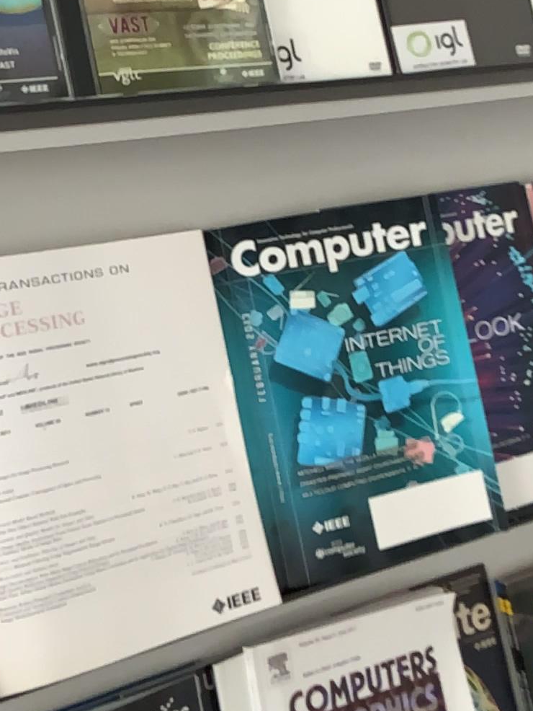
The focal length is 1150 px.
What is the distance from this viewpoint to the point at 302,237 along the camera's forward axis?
0.89 metres

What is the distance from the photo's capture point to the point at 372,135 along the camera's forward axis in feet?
3.12

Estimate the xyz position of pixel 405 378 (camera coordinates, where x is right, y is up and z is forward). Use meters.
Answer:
(0.11, -0.02, 0.91)

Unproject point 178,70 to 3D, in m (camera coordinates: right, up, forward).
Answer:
(-0.05, 0.18, 0.69)

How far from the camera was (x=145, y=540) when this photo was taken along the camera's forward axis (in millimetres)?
800

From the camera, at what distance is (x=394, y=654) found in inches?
41.4

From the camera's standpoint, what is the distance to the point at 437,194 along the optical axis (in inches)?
38.2

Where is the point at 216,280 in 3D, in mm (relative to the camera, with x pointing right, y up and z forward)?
(-38, 56, 865)

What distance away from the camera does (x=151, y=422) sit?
810 mm

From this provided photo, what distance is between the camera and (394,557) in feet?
3.01

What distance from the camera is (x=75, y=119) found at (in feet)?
2.24

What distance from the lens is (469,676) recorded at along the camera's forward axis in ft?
3.68

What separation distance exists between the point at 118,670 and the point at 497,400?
1.24 ft
